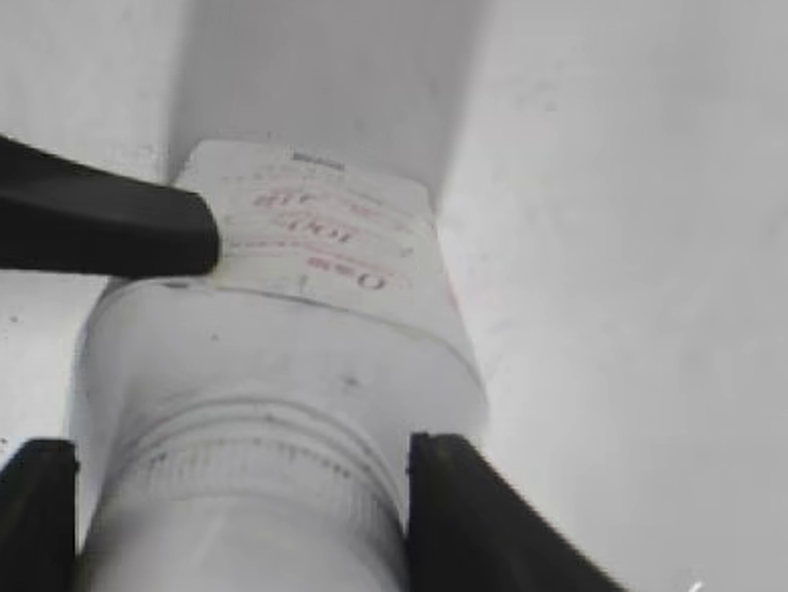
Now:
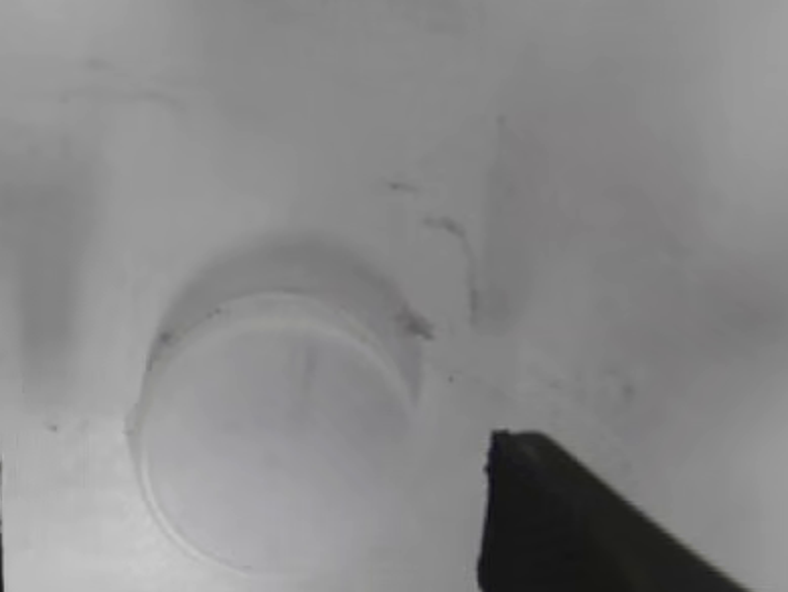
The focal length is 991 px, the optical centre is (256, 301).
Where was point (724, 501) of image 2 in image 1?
out of view
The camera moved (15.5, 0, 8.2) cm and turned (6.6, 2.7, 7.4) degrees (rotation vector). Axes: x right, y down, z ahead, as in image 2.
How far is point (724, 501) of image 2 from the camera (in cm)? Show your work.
Same point in image 1: out of view, so can't triangulate
Depth by eye ≈ 14.2 cm
